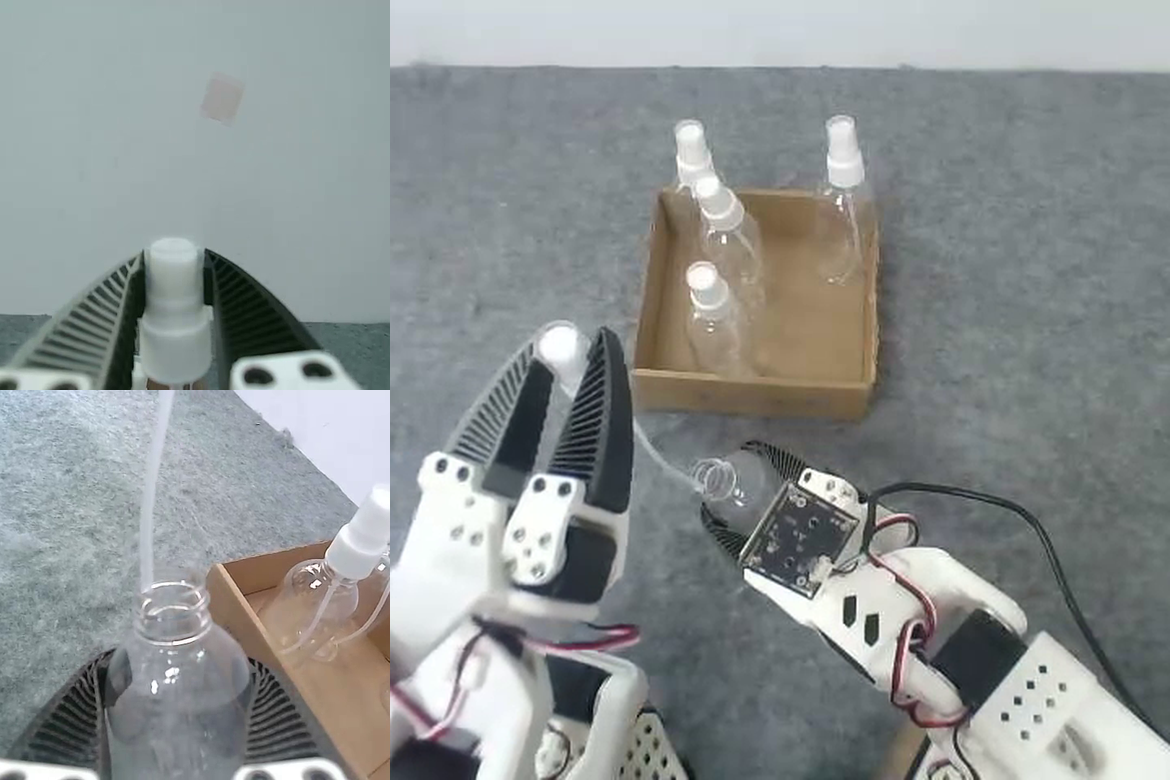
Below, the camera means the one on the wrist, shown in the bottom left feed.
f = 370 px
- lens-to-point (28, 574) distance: 10.9 in
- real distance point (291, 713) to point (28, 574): 9.4 in
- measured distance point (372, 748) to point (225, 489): 12.6 in
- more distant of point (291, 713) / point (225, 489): point (225, 489)
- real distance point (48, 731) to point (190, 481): 15.5 in
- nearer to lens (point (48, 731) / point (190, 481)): point (48, 731)
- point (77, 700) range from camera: 3.9 in
